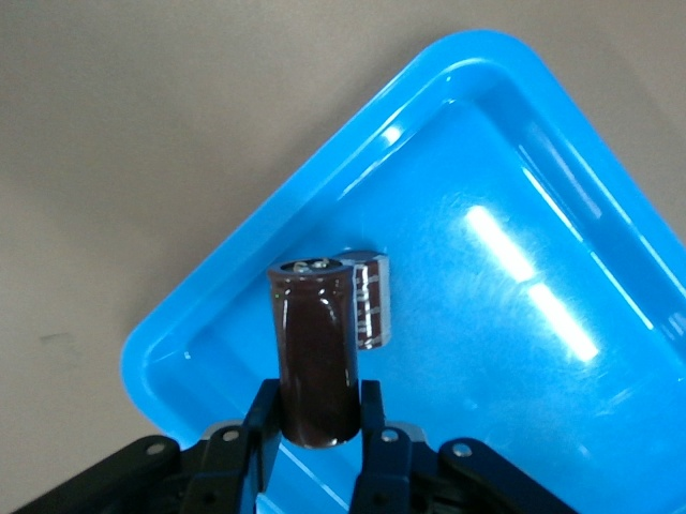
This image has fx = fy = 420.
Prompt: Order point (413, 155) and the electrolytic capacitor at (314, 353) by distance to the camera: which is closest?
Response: Point (413, 155) and the electrolytic capacitor at (314, 353) differ in depth, and the closer of them is the electrolytic capacitor at (314, 353).

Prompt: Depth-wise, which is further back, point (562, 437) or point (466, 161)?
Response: From the camera's viewpoint, the farther of point (562, 437) and point (466, 161) is point (562, 437).

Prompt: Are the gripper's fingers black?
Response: Yes, the gripper's fingers are black.

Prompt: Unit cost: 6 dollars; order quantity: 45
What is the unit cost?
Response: 6 dollars

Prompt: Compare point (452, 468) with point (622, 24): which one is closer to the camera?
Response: In this photo, of point (452, 468) and point (622, 24), the one closer to the camera is point (452, 468).

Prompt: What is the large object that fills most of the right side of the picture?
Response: A blue plastic tray

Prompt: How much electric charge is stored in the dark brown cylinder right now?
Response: Can't tell from the photo

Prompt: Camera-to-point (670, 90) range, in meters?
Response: The camera is separated from point (670, 90) by 0.202 meters.

